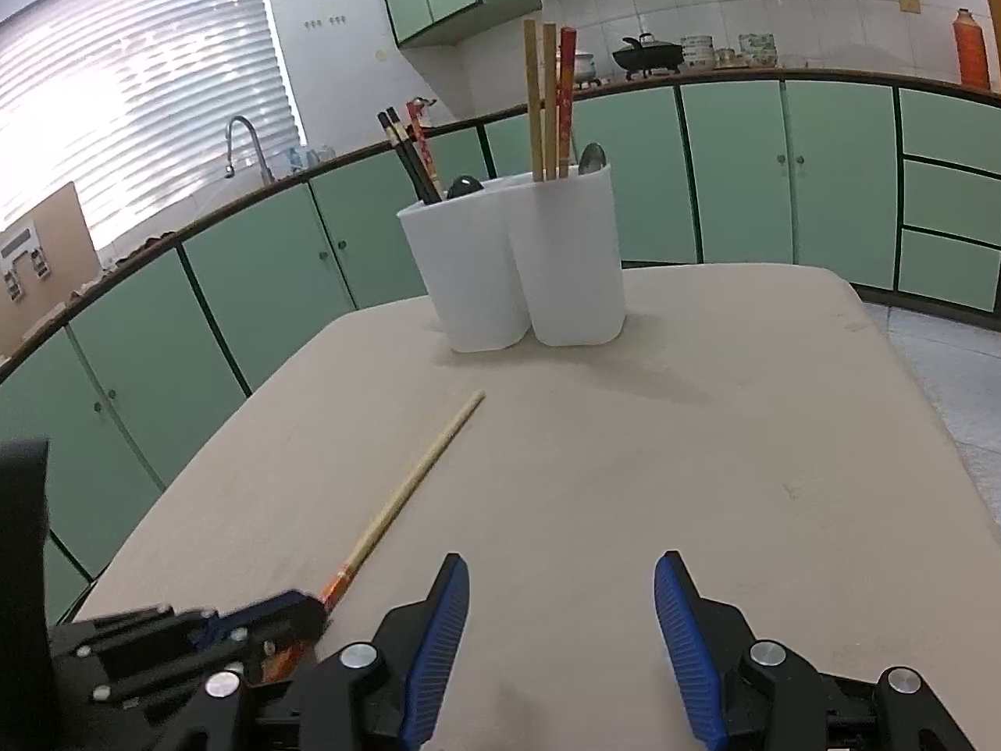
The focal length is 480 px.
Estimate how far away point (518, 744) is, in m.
0.130
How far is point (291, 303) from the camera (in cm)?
134.2
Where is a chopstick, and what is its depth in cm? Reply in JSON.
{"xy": [532, 89], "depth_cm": 20.7}
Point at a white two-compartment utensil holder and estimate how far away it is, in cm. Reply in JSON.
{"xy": [563, 233], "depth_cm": 27.8}
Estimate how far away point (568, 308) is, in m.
0.315
